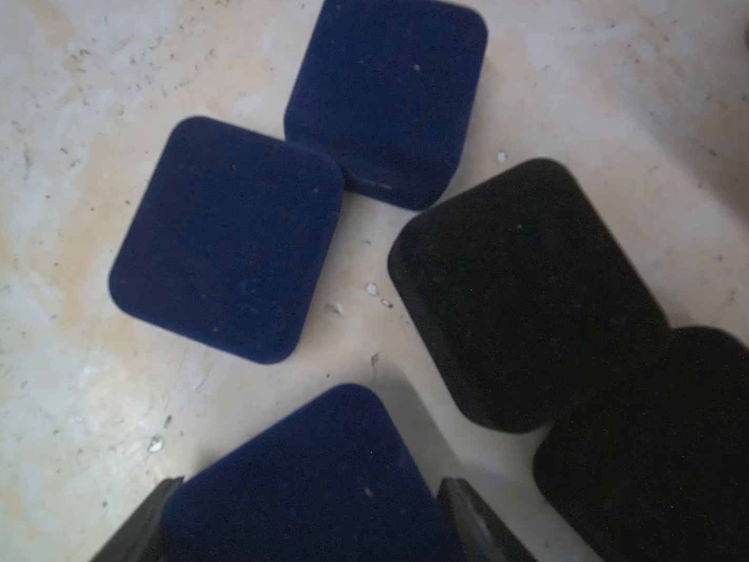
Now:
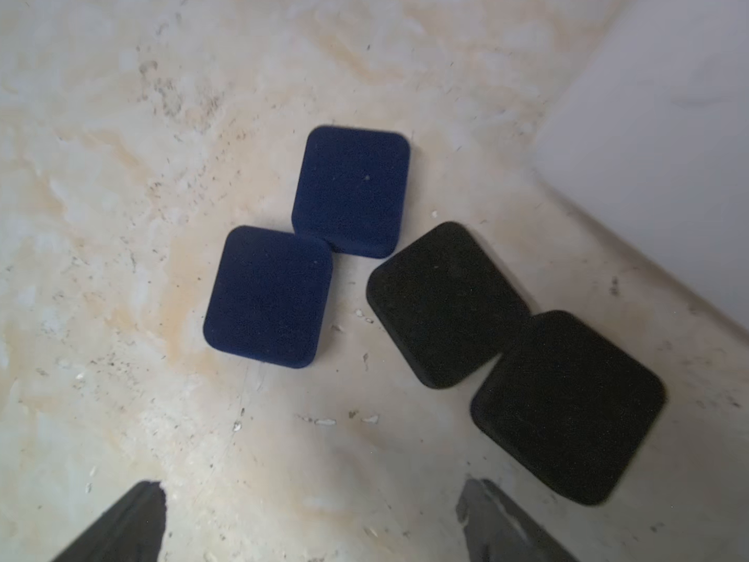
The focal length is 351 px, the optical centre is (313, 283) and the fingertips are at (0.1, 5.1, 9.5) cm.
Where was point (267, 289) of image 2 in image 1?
[228, 225]
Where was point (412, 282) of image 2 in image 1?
[477, 246]
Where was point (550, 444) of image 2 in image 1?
[691, 559]
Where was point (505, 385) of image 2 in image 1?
[621, 441]
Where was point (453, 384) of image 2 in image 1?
[530, 427]
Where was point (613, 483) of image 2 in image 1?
out of view
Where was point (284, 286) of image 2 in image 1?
[258, 224]
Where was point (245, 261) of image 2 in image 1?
[196, 173]
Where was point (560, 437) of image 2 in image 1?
[710, 548]
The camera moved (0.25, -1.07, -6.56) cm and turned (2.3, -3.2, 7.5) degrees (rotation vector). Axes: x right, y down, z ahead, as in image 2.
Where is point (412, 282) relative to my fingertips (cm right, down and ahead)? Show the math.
In image 1: (477, 246)
Lens distortion: small
With the camera's turn undone = (477, 246) rotated by (-2.3, 3.2, -7.5) degrees = (495, 236)
Parallax in x = 495 - 412 = 83 px
Pixels from centre = 495 - 313 = 182 px
Depth = (focal length * move right - pixels from centre * move ahead) / parallax = (351 * 0.25 - 182 * (-6.56)) / 83 = (87.75 - (-1193.92)) / 83 = 1281.67 / 83 = 15.4 cm
Right of the camera = (x - centre x) * depth / focal length = (412 - 313) * 15.4 / 351 = 4.3 cm
Down from the camera = (y - centre y) * depth / focal length = (282 - 283) * 15.4 / 351 = 0.0 cm
From the fingertips = (right, down, depth) - fingertips = (4.3, 0.0, 15.4) - (0.1, 5.1, 9.5) = (4.2, -5.1, 5.9) cm
If I closed now, would that point be between the fingertips? no
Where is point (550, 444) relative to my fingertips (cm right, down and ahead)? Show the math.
In image 1: (691, 559)
Lens distortion: small
With the camera's turn undone = (691, 559) rotated by (-2.3, 3.2, -7.5) degrees = (788, 544)
Parallax in x = 788 - 550 = 238 px
Pixels from centre = 788 - 313 = 475 px
Depth = (focal length * move right - pixels from centre * move ahead) / parallax = (351 * 0.25 - 475 * (-6.56)) / 238 = (87.75 - (-3116)) / 238 = 3203.75 / 238 = 13.5 cm
Right of the camera ≈ 9.1 cm
Down from the camera ≈ 5.8 cm
From the fingertips = (right, down, depth) - fingertips = (9.1, 5.8, 13.5) - (0.1, 5.1, 9.5) = (9.0, 0.7, 4.0) cm
If I closed now, would that point be between the fingertips? no
